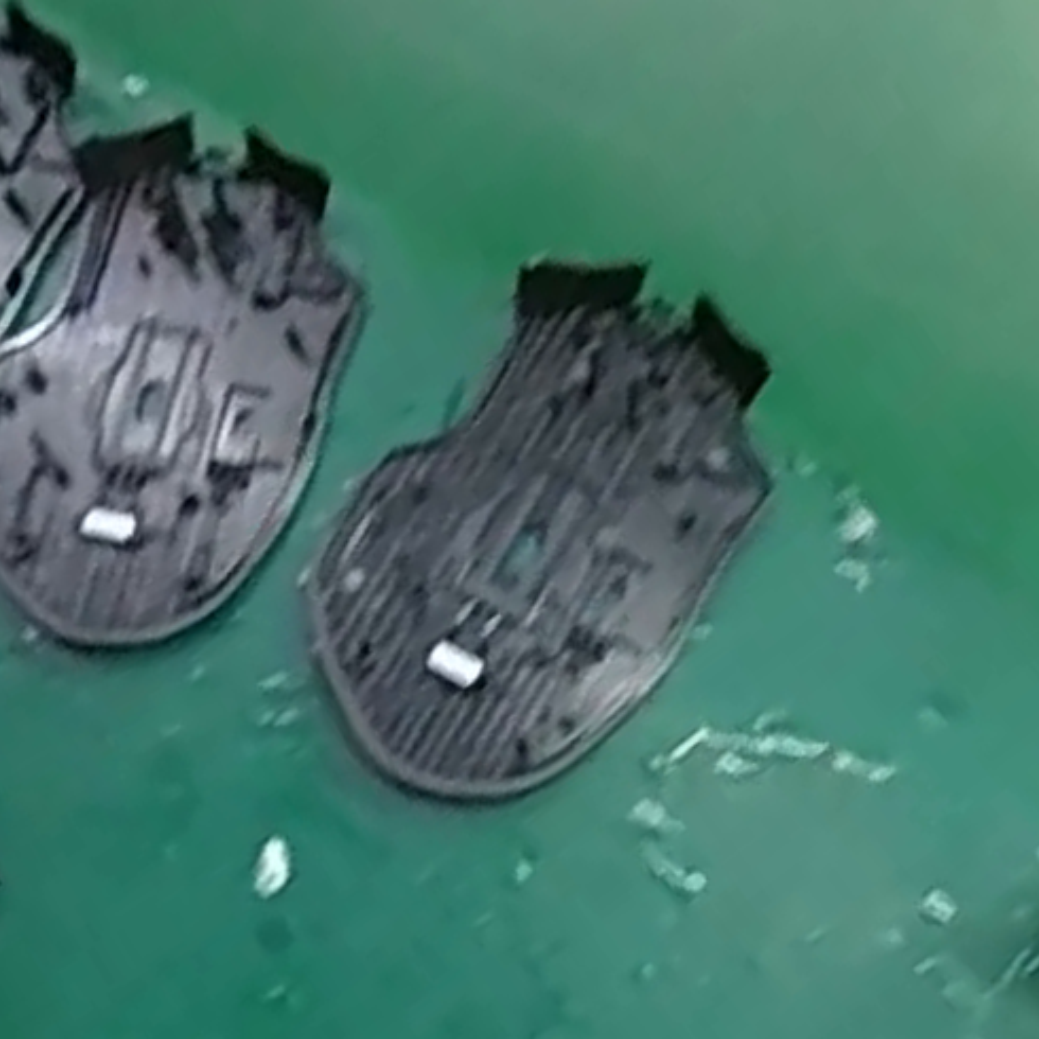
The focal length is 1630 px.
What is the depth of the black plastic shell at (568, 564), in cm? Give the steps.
Opposite edges: (716, 306), (372, 767)
Actual span ~ 11.9 cm
Span in the image = sqrt((716 - 372)**2 + (767 - 306)**2) = 575 px
Distance from the camera = focal length * actual span / span in the image = 1630 * 11.9 / 575 = 33.7 cm
